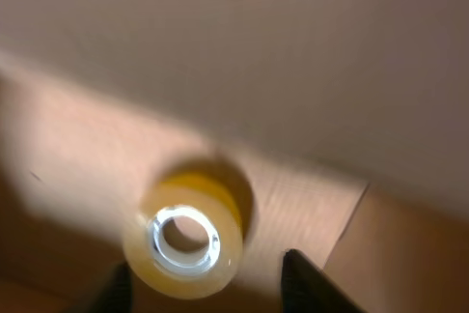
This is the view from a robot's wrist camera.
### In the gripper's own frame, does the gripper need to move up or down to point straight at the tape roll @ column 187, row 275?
Down.

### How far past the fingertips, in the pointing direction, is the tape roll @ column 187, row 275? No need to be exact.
Roughly 4cm.

